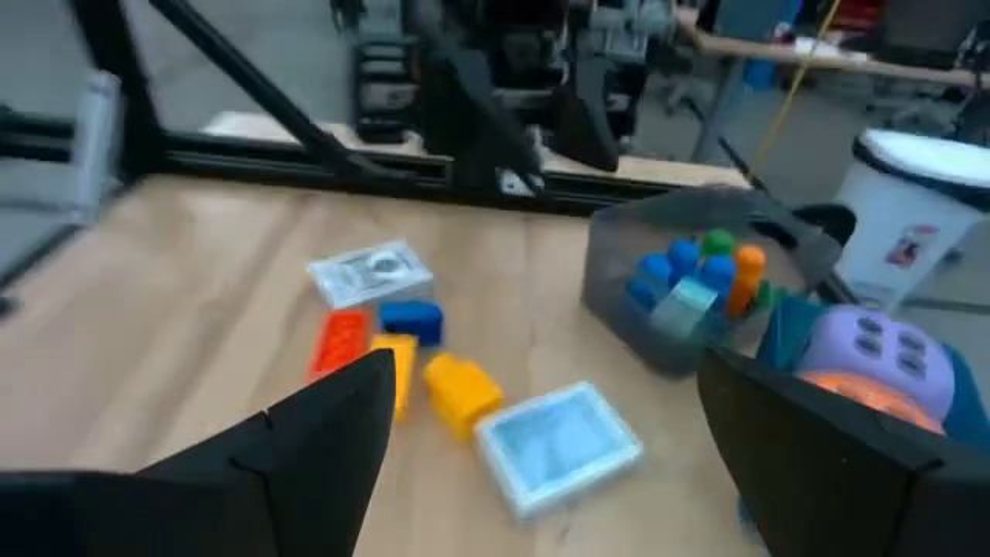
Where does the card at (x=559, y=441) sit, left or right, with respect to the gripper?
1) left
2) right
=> 2)
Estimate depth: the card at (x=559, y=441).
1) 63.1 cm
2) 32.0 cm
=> 2)
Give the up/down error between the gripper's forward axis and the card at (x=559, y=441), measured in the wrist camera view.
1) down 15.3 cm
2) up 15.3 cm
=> 1)
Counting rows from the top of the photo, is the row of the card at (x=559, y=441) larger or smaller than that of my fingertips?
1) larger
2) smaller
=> 1)
